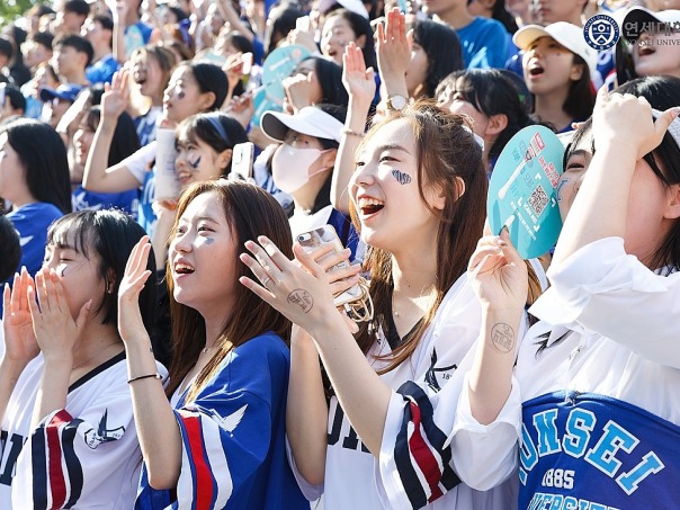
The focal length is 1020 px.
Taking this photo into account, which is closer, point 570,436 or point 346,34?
point 570,436

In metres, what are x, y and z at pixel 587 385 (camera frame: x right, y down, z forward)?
(0.51, 0.27, 2.12)

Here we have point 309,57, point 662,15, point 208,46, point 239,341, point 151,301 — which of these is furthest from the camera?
point 208,46

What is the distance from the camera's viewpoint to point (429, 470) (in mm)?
2227

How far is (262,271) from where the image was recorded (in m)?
2.33

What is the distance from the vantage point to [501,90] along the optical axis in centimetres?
418

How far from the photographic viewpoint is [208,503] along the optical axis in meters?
2.46

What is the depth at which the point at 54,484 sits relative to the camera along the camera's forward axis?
2.72 metres

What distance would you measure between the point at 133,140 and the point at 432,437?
4327mm

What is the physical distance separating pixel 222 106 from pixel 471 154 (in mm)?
3468

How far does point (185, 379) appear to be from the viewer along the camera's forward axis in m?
2.93

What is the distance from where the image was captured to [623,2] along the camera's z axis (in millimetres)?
7176

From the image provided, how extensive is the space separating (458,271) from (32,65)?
10.0 metres

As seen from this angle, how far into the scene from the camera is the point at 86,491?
277 centimetres

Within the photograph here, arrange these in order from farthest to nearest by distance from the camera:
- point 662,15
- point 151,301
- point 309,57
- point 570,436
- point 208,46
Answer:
point 208,46, point 309,57, point 662,15, point 151,301, point 570,436

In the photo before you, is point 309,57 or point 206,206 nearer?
point 206,206

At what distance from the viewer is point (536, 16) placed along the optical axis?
571 centimetres

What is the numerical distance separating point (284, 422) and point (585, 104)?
104 inches

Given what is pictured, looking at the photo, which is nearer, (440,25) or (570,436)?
(570,436)

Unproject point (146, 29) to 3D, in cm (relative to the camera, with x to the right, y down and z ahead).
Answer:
(-192, -224, 1014)

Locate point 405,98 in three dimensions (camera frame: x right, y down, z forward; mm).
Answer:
(251, -596, 3879)

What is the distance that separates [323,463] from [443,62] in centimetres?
295

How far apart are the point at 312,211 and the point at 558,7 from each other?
7.23 feet
